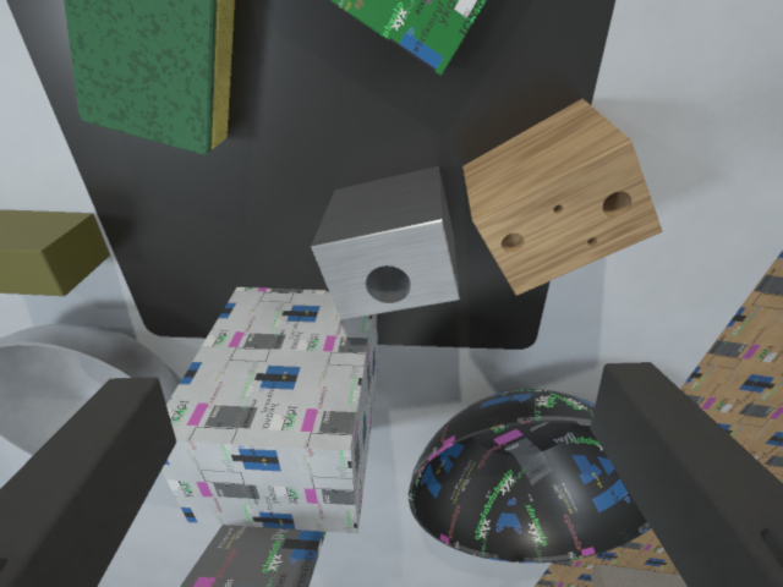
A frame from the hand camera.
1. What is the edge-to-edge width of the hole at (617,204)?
1.1 centimeters
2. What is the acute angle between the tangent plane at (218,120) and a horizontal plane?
90 deg
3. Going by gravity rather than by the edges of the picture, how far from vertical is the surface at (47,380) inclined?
43 deg
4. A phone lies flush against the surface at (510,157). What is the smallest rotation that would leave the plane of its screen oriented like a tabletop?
90 deg
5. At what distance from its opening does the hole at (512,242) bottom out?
0.7 centimeters
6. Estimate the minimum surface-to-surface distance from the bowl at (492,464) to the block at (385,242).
9.4 centimeters
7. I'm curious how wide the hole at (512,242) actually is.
1.0 centimeters
